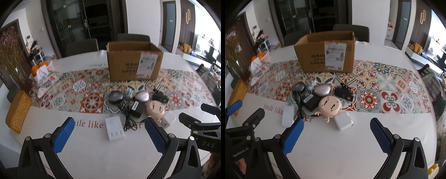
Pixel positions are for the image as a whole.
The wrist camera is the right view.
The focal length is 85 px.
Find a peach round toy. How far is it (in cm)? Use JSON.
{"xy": [329, 106], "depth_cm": 25.1}
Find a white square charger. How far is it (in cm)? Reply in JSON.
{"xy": [343, 122], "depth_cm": 22.8}
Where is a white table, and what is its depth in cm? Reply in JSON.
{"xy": [335, 148], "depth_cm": 21.4}
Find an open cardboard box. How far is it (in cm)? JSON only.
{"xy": [327, 55], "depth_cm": 29.6}
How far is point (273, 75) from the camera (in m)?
0.42
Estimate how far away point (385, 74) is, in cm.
36.4
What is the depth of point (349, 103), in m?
0.29
